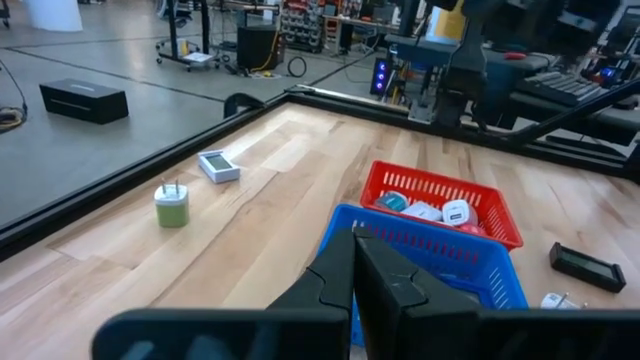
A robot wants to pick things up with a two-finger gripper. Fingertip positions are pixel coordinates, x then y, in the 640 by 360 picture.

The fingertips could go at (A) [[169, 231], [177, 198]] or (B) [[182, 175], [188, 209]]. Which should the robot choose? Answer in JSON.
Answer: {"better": "A", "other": "finger_hits_object"}

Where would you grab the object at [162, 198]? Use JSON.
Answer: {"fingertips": [[146, 215], [200, 212]]}

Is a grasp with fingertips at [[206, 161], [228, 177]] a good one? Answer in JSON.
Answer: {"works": false, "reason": "too_narrow"}

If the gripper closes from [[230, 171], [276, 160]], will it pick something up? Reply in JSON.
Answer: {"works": false, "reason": "finger_hits_object"}

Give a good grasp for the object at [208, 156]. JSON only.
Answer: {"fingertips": [[189, 167], [242, 168]]}

